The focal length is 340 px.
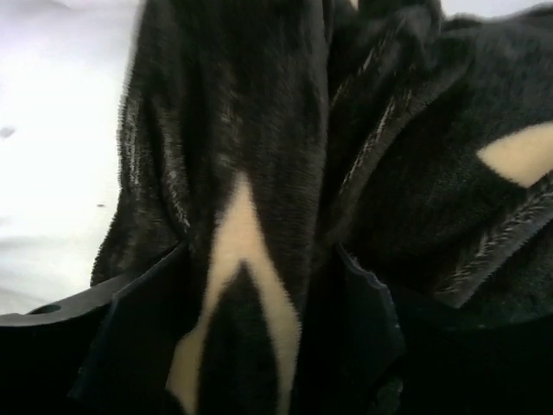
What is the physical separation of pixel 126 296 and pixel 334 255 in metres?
0.08

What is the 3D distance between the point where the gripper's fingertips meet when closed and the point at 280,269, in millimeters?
37

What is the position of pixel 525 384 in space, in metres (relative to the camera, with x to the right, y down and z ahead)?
(0.031, 0.021, 0.041)

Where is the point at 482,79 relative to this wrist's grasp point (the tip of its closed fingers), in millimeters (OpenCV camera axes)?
(98, -76, 0)

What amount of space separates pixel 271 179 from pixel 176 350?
6.8 centimetres

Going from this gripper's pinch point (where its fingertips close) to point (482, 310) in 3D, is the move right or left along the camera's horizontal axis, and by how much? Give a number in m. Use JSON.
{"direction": "right", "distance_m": 0.085}

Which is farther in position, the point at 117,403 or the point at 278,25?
the point at 278,25

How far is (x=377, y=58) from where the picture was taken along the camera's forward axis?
15.1 centimetres

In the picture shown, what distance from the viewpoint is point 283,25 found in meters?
0.13

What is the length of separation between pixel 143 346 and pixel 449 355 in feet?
0.26

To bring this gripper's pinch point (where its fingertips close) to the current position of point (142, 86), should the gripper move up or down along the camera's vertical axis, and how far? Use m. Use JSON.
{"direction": "up", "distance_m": 0.072}

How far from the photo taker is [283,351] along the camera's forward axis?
0.11 meters

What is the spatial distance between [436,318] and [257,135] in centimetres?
8.3

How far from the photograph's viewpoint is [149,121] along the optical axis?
146mm

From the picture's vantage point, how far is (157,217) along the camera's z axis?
137mm

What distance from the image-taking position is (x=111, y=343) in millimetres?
76

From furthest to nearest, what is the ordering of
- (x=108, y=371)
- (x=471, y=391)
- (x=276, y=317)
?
(x=276, y=317) → (x=108, y=371) → (x=471, y=391)

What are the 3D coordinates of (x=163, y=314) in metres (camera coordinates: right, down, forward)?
(-0.037, 0.033, 0.111)

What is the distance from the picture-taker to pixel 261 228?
11.6 cm

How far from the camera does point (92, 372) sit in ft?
0.22

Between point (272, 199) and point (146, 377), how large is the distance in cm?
6.7

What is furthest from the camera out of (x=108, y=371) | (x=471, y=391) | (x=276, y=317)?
(x=276, y=317)

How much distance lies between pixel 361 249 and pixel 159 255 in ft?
0.26

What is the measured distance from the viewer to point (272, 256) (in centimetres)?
11.4

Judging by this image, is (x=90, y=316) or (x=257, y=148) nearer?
(x=90, y=316)

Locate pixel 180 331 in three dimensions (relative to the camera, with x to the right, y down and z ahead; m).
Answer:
(-0.035, 0.043, 0.122)

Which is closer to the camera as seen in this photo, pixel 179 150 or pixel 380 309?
pixel 380 309
